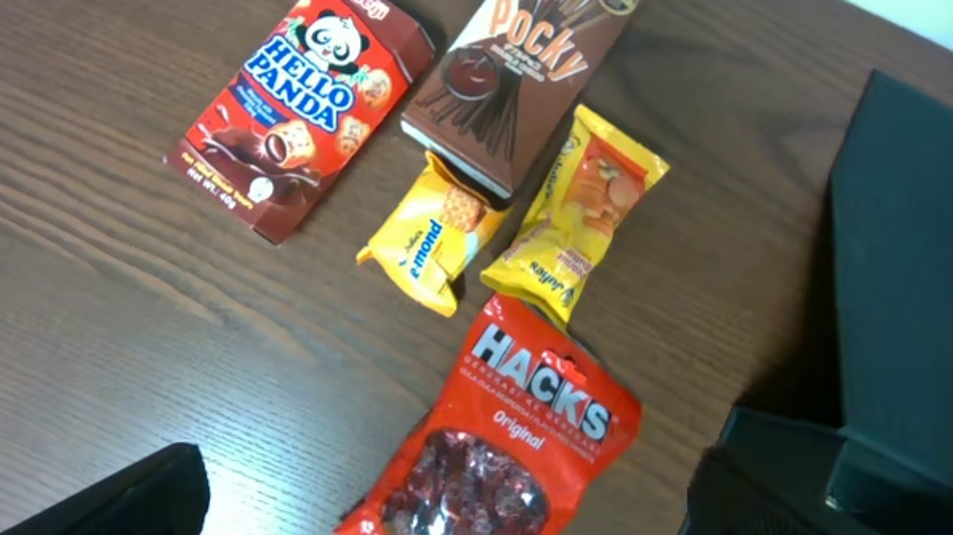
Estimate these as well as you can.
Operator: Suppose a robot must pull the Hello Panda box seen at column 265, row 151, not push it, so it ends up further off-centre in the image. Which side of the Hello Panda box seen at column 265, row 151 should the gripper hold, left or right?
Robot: Left.
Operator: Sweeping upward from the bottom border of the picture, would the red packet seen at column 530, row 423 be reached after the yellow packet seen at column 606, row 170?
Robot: No.
